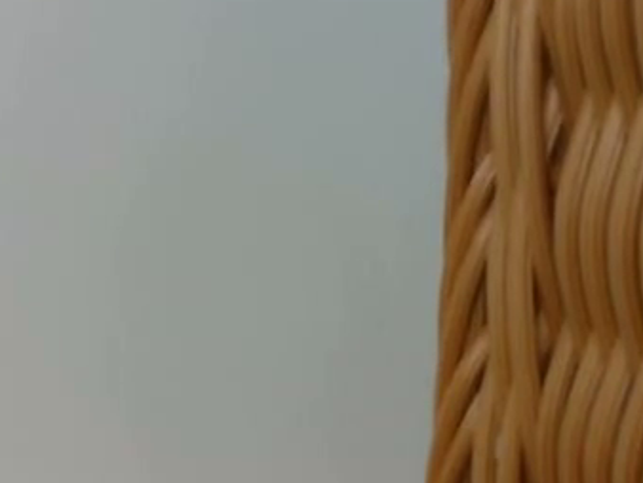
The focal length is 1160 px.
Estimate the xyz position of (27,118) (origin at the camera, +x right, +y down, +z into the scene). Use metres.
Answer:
(-0.064, -0.027, 0.255)

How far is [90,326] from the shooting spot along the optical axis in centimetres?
25.2

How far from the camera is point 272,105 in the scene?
286 millimetres

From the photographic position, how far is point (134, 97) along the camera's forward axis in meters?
0.268

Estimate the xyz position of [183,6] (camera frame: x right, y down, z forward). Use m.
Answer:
(-0.033, -0.055, 0.279)

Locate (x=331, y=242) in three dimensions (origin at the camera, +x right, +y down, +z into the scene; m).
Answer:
(0.003, 0.000, 0.286)

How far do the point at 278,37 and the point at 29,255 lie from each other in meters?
0.085

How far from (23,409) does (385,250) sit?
0.326 ft

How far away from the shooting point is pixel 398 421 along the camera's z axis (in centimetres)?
28.6

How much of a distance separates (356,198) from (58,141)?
0.249 feet

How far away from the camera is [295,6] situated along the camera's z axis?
0.967 feet

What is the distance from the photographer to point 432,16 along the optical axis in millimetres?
314

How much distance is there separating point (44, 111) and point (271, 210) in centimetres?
5.8

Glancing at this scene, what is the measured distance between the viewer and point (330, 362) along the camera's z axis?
279mm

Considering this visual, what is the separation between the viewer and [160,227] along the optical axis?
0.870 ft

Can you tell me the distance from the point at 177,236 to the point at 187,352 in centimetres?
2.7

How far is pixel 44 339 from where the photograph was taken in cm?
24.7

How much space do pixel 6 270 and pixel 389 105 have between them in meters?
0.109
